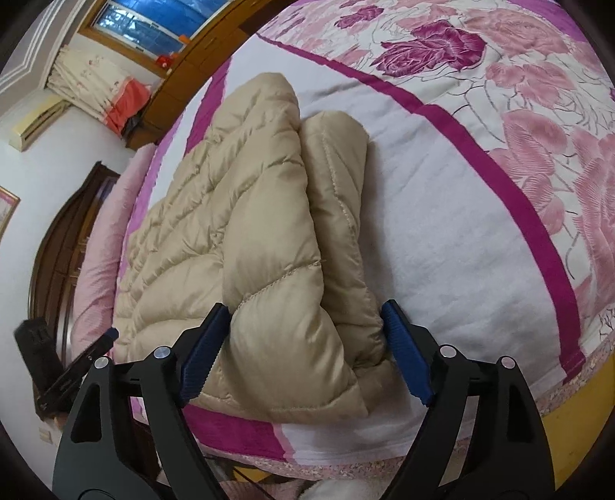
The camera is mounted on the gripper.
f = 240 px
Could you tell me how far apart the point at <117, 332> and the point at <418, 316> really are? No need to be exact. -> approximately 13 inches
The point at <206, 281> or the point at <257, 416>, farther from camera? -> the point at <206, 281>
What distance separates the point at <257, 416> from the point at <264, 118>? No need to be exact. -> approximately 8 inches
